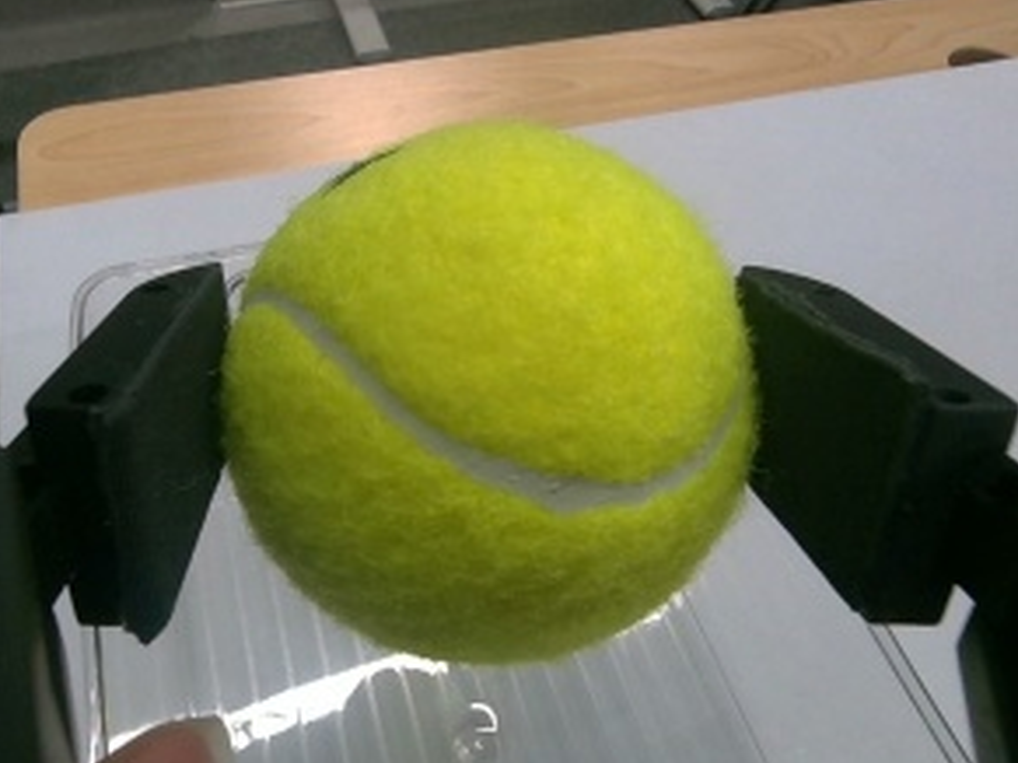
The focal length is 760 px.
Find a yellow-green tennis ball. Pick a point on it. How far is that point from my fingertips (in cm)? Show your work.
Where the fingertips would meet: pixel (463, 352), depth ≈ 10.8 cm
Yellow-green tennis ball: pixel (488, 390), depth ≈ 8.1 cm
Ahead = object depth - fingertip depth = 8.1 - 10.8 = -2.7 cm
Right of the fingertips ≈ 0.1 cm
Down from the fingertips ≈ 0.5 cm
Straight-line distance = √(ahead² + right² + down²) = √((-2.7)² + 0.1² + 0.5²) = 2.7 cm
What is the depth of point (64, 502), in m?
0.08
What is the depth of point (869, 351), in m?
0.08
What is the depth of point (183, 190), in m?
0.33
